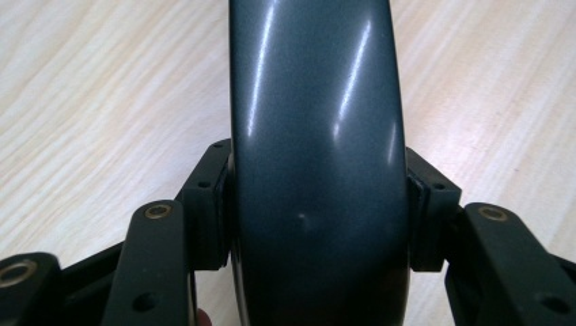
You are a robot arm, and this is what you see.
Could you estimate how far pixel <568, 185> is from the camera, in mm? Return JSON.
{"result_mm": 137}
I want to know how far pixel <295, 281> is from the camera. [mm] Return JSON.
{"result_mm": 75}
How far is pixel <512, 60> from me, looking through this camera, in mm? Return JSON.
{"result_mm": 152}
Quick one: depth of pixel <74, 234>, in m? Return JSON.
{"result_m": 0.12}
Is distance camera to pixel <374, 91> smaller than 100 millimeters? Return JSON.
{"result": true}
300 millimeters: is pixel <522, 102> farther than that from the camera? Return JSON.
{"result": false}
